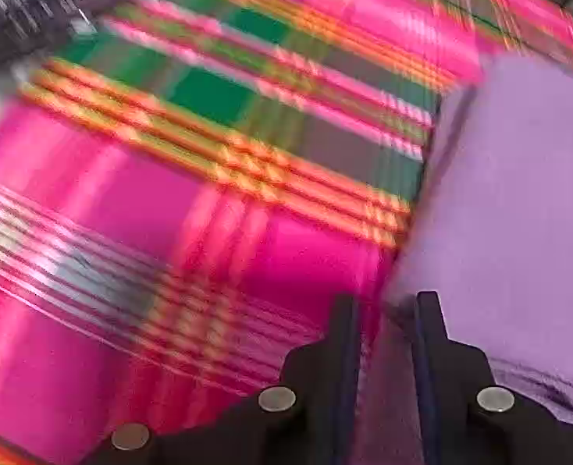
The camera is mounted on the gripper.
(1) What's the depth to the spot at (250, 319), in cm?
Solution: Looking through the camera, the spot at (250, 319) is about 15.1 cm away.
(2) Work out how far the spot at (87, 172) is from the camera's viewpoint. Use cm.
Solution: Along the camera's viewing axis, the spot at (87, 172) is 16.4 cm out.
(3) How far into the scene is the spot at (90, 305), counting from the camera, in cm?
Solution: In this image, the depth of the spot at (90, 305) is roughly 13.7 cm.
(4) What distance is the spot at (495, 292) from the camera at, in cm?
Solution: The spot at (495, 292) has a depth from the camera of 14.2 cm.
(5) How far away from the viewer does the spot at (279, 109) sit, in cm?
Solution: From where the picture was taken, the spot at (279, 109) is about 21.7 cm away.
